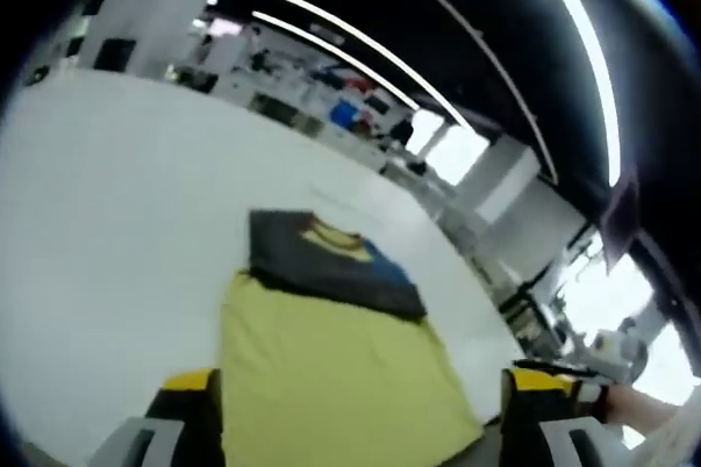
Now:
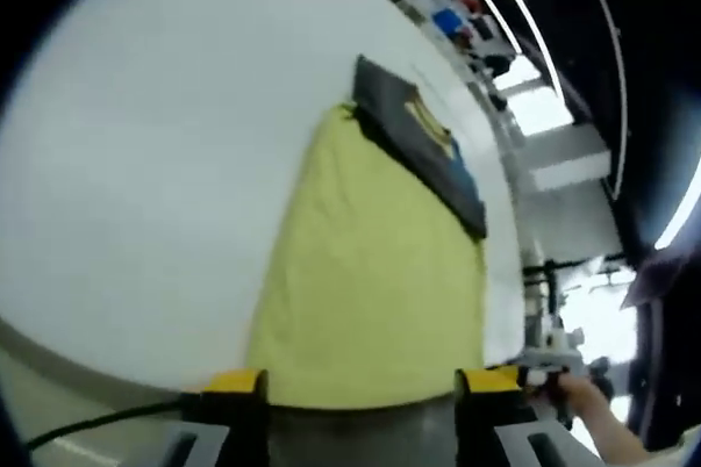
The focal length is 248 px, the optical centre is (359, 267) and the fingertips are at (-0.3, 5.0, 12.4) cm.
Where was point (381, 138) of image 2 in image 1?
[284, 284]
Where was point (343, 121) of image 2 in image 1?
[243, 284]
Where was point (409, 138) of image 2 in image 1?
[312, 270]
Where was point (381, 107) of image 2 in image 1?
[276, 255]
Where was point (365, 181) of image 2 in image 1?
[276, 328]
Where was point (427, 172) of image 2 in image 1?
[339, 291]
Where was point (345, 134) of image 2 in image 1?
[248, 295]
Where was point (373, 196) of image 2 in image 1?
[288, 337]
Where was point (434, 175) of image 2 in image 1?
[348, 290]
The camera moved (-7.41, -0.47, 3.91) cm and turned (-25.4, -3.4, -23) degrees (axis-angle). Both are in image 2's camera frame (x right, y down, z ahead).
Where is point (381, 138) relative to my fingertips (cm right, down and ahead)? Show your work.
In image 1: (284, 284)
Lens distortion: too large to triangulate
Depth by eye ≈ 23.5 cm
Right of the camera ≈ 2.4 cm
Down from the camera ≈ -13.6 cm
Offset = (right, down, depth) − fingertips = (2.4, -13.6, 23.5) − (-0.3, 5.0, 12.4) = (2.7, -18.6, 11.1) cm
If I closed now, would that point be between the fingertips? no
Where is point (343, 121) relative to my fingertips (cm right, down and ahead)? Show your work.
In image 1: (243, 284)
Lens distortion: too large to triangulate
Depth by eye ≈ 19.3 cm
Right of the camera ≈ -1.4 cm
Down from the camera ≈ -13.1 cm
Offset = (right, down, depth) − fingertips = (-1.4, -13.1, 19.3) − (-0.3, 5.0, 12.4) = (-1.1, -18.1, 6.9) cm
If I closed now, would that point be between the fingertips? no
